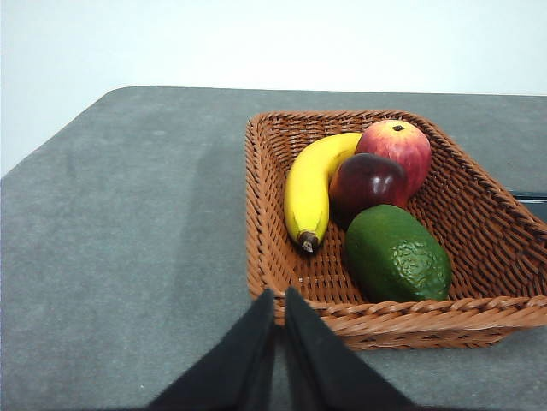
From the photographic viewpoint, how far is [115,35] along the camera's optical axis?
0.639 m

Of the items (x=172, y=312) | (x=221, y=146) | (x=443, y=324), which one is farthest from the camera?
(x=221, y=146)

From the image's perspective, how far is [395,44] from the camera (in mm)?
658

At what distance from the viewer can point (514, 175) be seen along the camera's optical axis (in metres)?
0.448

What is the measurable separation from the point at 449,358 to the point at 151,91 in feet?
2.031

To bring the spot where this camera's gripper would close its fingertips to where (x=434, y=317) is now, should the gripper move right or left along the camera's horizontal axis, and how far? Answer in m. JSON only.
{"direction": "right", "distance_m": 0.074}

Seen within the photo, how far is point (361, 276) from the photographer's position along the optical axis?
0.841ft

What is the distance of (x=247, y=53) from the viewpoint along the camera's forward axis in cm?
66.2

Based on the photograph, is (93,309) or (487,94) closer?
(93,309)

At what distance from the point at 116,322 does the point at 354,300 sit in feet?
0.522

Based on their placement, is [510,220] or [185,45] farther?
[185,45]

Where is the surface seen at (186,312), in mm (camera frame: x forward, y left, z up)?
(266, 64, -73)

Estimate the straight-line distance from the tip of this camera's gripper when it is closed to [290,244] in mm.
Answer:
174

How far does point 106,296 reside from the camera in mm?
277

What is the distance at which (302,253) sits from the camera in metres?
0.303

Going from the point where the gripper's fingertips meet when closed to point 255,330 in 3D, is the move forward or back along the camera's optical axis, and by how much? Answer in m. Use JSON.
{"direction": "back", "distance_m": 0.029}

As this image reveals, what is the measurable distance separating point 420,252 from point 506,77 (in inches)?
24.27

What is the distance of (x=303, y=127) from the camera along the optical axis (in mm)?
424

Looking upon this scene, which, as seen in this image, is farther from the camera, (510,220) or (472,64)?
(472,64)

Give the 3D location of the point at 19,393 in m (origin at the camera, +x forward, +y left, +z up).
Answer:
(0.215, 0.145, -0.104)

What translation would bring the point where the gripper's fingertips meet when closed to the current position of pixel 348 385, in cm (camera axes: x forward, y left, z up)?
(-5.1, -1.2, -0.4)

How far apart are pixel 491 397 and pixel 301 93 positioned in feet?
1.854

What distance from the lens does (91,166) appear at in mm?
440

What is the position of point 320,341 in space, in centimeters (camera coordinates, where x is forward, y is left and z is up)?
(8.8, -0.9, -3.1)

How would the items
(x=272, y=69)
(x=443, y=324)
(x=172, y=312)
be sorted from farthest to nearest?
(x=272, y=69) → (x=172, y=312) → (x=443, y=324)

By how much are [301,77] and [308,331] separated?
65.0 cm

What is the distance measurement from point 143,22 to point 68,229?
43.0cm
